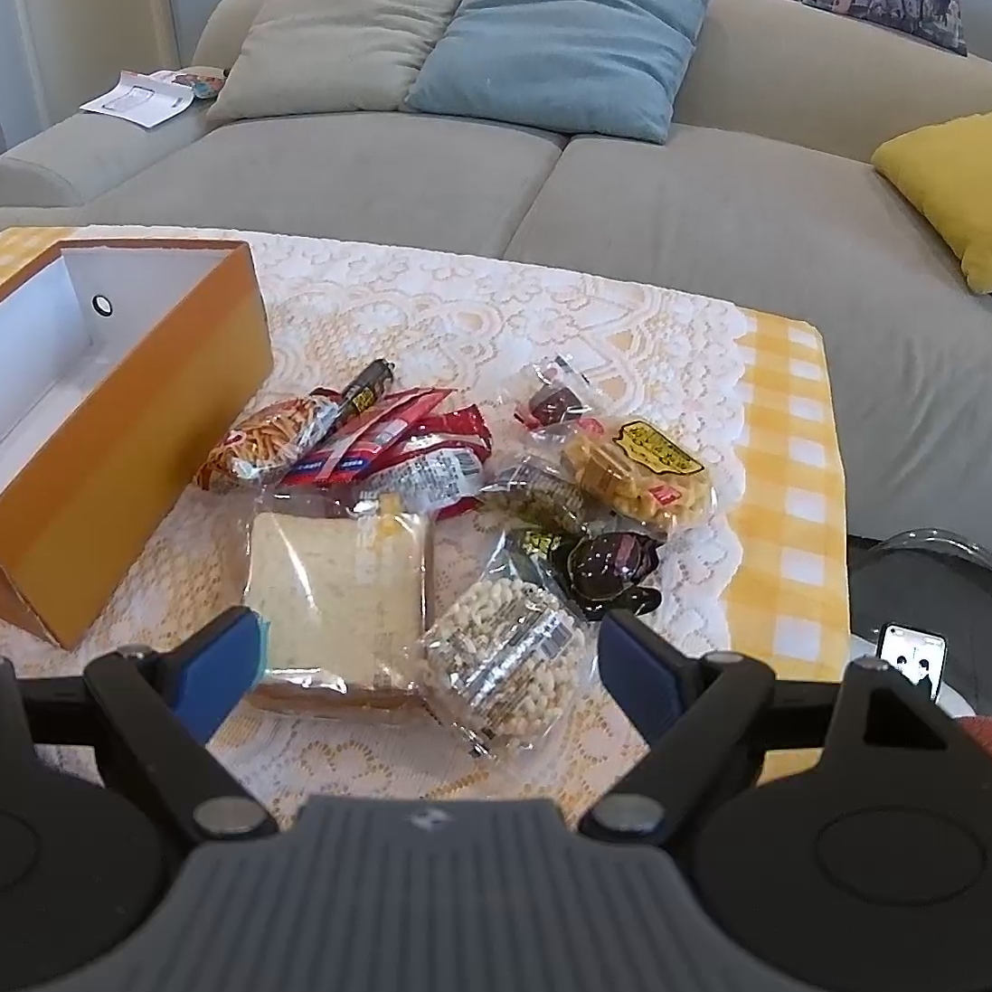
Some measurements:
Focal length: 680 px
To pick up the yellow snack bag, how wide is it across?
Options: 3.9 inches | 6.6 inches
3.9 inches
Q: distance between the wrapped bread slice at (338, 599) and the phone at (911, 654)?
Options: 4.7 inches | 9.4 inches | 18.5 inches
18.5 inches
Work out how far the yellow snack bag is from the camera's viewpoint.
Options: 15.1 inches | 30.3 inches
15.1 inches
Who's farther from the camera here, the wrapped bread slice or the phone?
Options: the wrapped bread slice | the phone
the phone
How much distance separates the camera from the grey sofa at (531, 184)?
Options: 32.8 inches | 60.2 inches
32.8 inches
